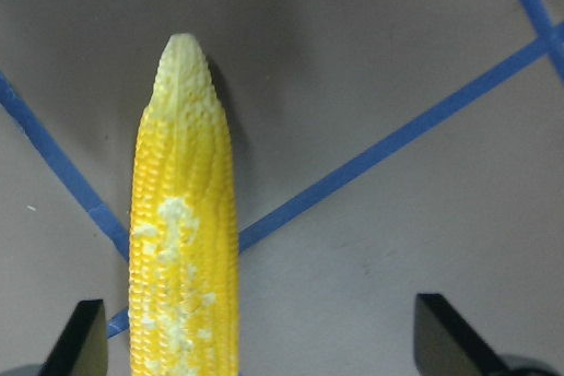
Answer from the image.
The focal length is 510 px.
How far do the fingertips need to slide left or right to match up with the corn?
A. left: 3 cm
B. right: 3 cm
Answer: A
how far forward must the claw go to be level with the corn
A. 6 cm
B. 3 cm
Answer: A
